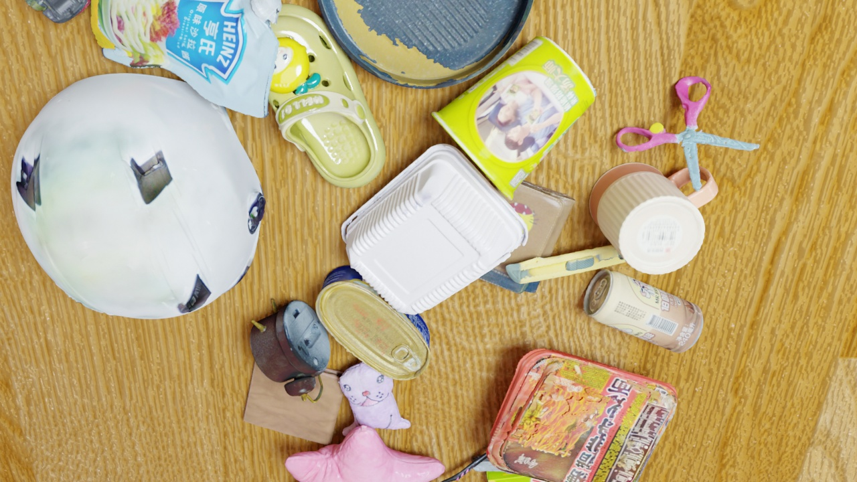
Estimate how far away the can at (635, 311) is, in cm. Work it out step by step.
Edges: (586, 289), (700, 334)
True size: about 13.5 cm
Size in pixels = sqrt((700 - 586)^2 + (334 - 289)^2) = 123 px
Focal length: about 610 px
Distance from the camera = focal length * true size / size in pixels = 610 * 13.5 / 123 = 67.0 cm
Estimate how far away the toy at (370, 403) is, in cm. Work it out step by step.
Edges: (363, 362), (363, 425)
True size: about 7.5 cm
Size in pixels = 425 - 362 = 63 px
Distance from the camera = focal length * true size / size in pixels = 610 * 7.5 / 63 = 72.6 cm
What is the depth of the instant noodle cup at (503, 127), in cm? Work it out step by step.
Edges: (468, 156), (574, 60)
True size: about 13.3 cm
Size in pixels = sqrt((574 - 468)^2 + (156 - 60)^2) = 143 px
Distance from the camera = focal length * true size / size in pixels = 610 * 13.3 / 143 = 56.7 cm
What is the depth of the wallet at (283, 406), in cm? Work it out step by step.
Edges: (249, 385), (340, 408)
True size: about 11.4 cm
Size in pixels = sqrt((340 - 249)^2 + (408 - 385)^2) = 94 px
Distance from the camera = focal length * true size / size in pixels = 610 * 11.4 / 94 = 74.0 cm
